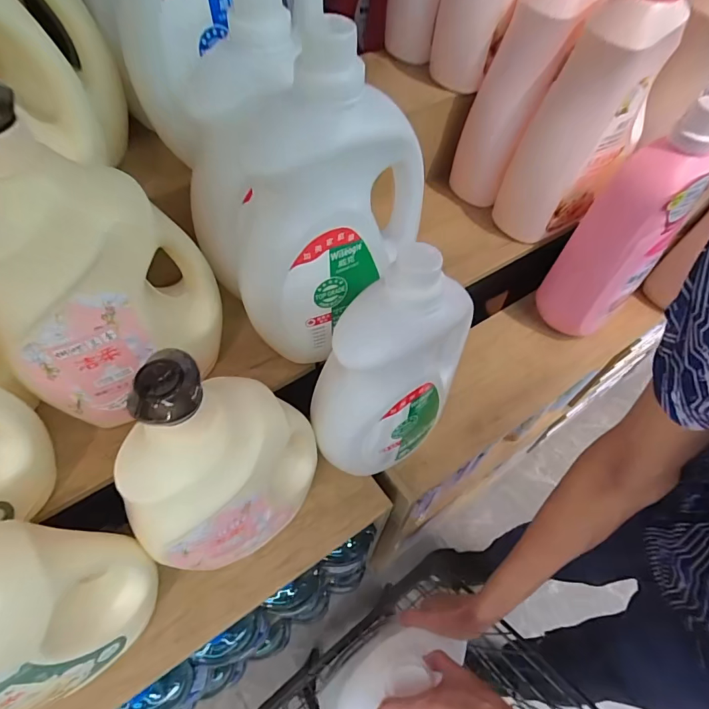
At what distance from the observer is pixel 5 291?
0.356 meters

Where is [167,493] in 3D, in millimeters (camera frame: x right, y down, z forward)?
(-165, 123, 363)

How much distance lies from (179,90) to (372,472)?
522 mm

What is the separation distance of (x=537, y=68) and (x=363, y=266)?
473 millimetres

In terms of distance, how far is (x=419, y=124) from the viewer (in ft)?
2.559

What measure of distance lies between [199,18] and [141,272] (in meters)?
0.268

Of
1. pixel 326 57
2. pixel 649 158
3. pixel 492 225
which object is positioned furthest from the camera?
pixel 492 225

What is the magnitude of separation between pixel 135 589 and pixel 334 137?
0.502m

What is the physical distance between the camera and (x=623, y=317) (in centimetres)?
89.9

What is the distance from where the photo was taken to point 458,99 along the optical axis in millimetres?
769

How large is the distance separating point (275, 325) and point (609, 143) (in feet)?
1.880

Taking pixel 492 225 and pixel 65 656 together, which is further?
pixel 492 225

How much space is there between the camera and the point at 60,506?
1.529ft

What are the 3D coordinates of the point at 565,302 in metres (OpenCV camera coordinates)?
(0.383, -0.089, 0.789)

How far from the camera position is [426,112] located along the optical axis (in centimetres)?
76.2

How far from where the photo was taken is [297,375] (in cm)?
60.3

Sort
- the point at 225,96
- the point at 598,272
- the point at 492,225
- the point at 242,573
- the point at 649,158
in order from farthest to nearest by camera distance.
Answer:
the point at 492,225
the point at 598,272
the point at 649,158
the point at 242,573
the point at 225,96

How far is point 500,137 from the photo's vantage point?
776 millimetres

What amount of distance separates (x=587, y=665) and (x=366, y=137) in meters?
0.748

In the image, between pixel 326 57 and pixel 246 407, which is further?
pixel 246 407

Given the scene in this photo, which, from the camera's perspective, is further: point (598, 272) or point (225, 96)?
point (598, 272)

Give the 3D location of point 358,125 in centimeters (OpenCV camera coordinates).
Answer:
(0.4, -19.8, 39.3)

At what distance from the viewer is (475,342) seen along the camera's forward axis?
80.8 cm
